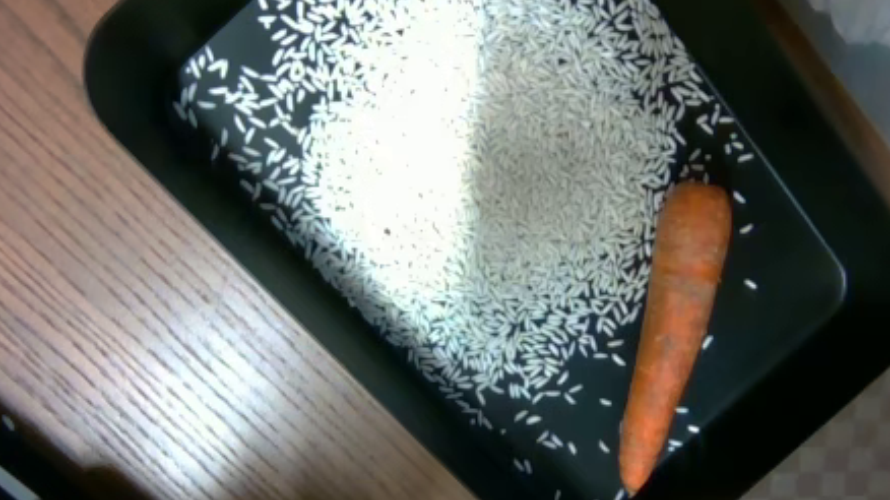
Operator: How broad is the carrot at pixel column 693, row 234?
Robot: I'd estimate 0.023 metres.
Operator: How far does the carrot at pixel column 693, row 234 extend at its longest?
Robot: 0.122 metres end to end.
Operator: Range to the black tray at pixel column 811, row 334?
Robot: 0.291 metres.
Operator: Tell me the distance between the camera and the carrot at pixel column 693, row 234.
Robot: Around 0.248 metres.
